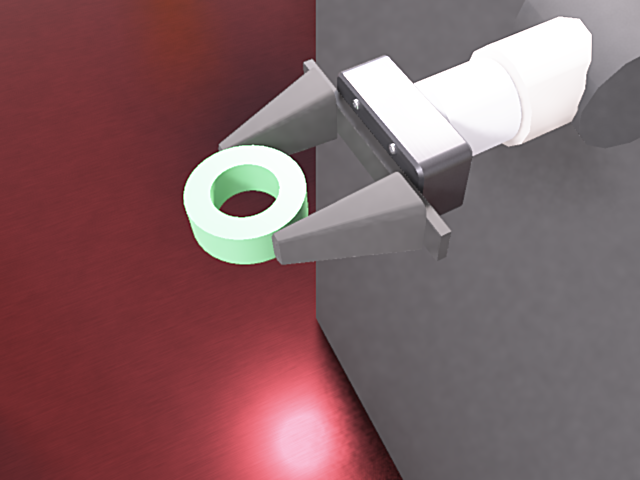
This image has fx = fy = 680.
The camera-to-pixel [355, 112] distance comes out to 33.5 centimeters.
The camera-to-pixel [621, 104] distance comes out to 34.5 centimeters.
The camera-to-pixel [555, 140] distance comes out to 52.4 centimeters.
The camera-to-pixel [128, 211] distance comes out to 172.0 centimeters.
